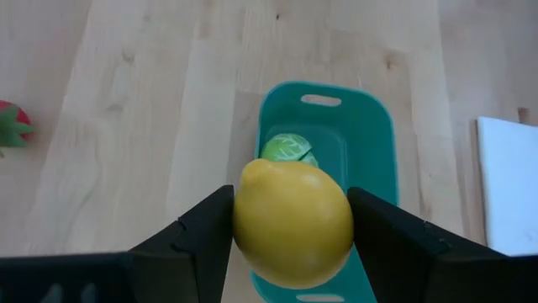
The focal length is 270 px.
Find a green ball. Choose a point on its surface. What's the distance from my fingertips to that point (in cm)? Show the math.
Where the fingertips would meet: pixel (296, 201), depth ~ 11.0 cm
Green ball: pixel (288, 147), depth ~ 20.4 cm
Forward = object depth - fingertip depth = 20.4 - 11.0 = 9.4 cm
Right of the fingertips ~ 0.3 cm
Down from the fingertips ~ -2.4 cm
Total distance = sqrt(forward**2 + right**2 + down**2) = sqrt(9.4**2 + 0.3**2 + (-2.4)**2) = 9.7 cm
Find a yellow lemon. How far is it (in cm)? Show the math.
Pixel: (292, 209)
Opposite edges: (288, 287), (297, 162)
Size in pixels = sqrt((297 - 288)**2 + (287 - 162)**2) = 125 px
Physical size ~ 4.2 cm
Distance = focal length * physical size / size in pixels = 270 * 4.2 / 125 = 9.1 cm
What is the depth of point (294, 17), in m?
0.29
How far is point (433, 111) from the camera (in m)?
0.30
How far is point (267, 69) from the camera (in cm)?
27.0
